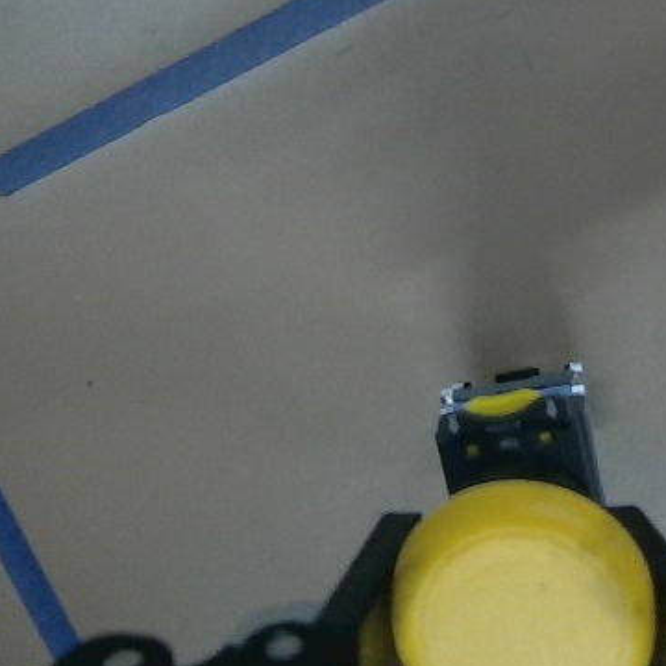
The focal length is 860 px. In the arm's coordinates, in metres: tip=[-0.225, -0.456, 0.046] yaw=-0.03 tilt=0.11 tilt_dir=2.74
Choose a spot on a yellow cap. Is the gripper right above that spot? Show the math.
Yellow cap: pixel (531, 598)
Where the gripper would land: (508, 560)
Offset right in the image: about 0.004 m
Offset up in the image: about 0.004 m
Image right, in the arm's axes = (cos(yaw), sin(yaw)) = (cos(-0.03), sin(-0.03)) = (1.000, -0.030)
Image up, in the arm's axes = (-sin(yaw), cos(yaw)) = (0.030, 1.000)
Move = offset right * image right + offset up * image up = 0.004 * (1.000, -0.030) + 0.004 * (0.030, 1.000) = (0.004, 0.004) m
Target = tip + move = (-0.225, -0.456) + (0.004, 0.004) = (-0.221, -0.452) m
Distance to move = sqrt(0.004^2 + 0.004^2) = 0.006 m
Lined up (within 0.02 m)? 0.006 < 0.02, so yes
